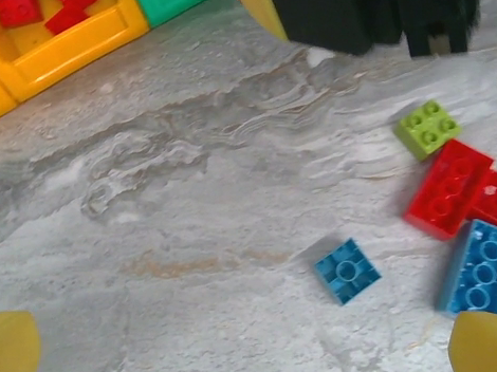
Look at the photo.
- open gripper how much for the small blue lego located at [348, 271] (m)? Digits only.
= 0.033
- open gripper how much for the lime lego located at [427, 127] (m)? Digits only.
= 0.036
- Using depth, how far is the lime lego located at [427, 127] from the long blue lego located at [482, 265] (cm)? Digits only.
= 10.0
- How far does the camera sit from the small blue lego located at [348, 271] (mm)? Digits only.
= 269
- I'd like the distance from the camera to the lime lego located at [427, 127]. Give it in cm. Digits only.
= 29.6
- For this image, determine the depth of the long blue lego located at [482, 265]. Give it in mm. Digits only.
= 261
